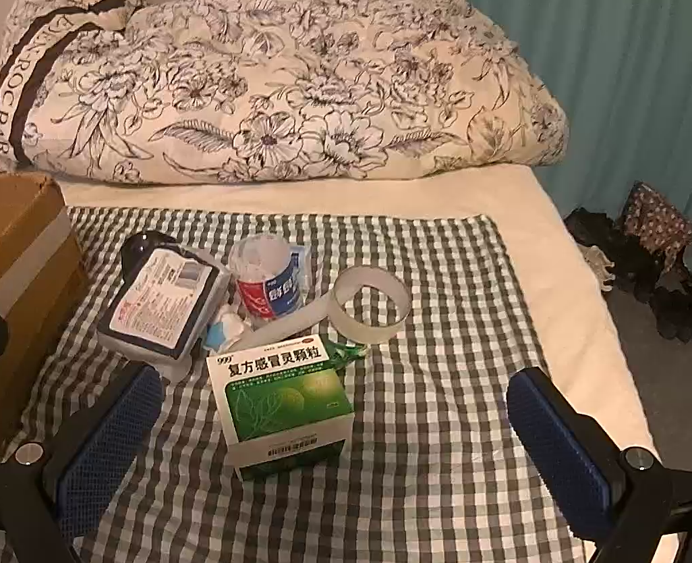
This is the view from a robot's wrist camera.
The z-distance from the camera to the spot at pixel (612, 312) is 52.2in.
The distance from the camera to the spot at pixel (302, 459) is 12.0in.
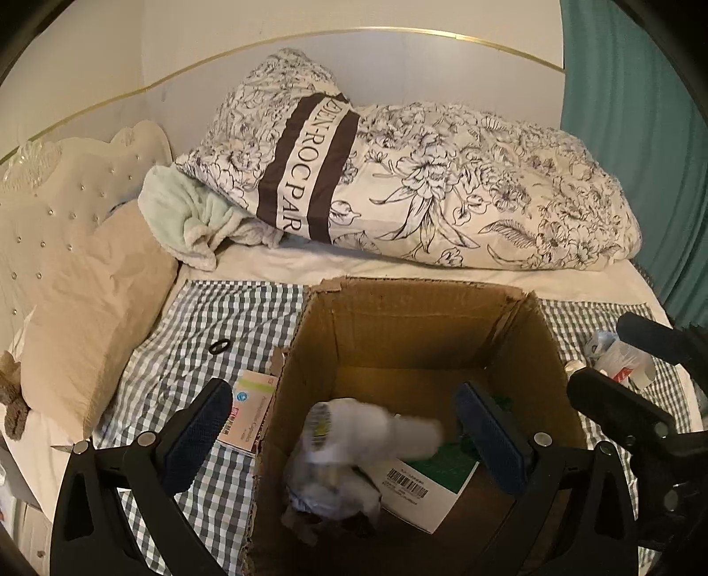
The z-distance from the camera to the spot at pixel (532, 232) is 16.5in.
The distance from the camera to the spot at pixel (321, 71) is 23.2in.
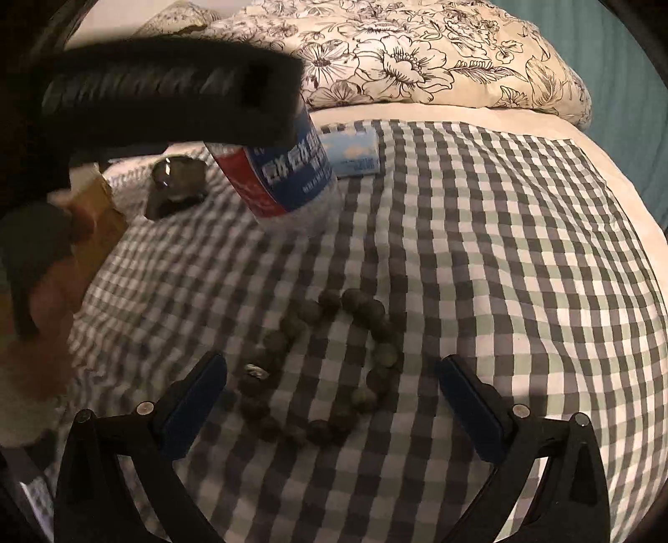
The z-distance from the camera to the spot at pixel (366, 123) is 9.0in.
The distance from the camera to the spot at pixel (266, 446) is 3.7in.
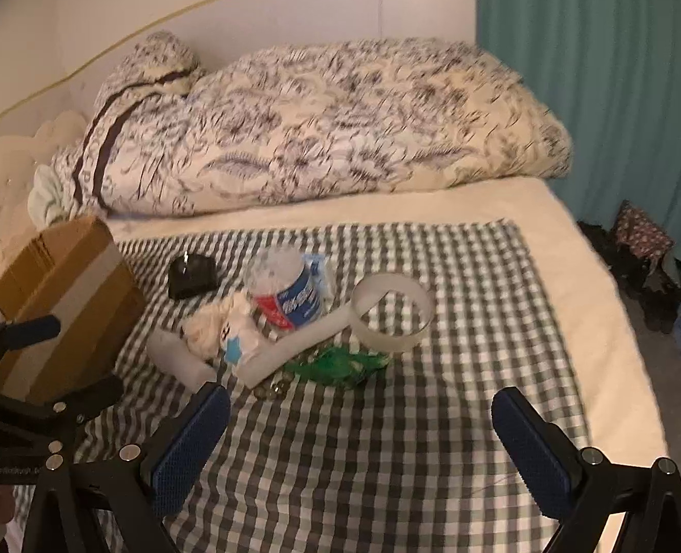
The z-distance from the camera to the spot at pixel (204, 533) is 7.0in.
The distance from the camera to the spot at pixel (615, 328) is 10.1in.
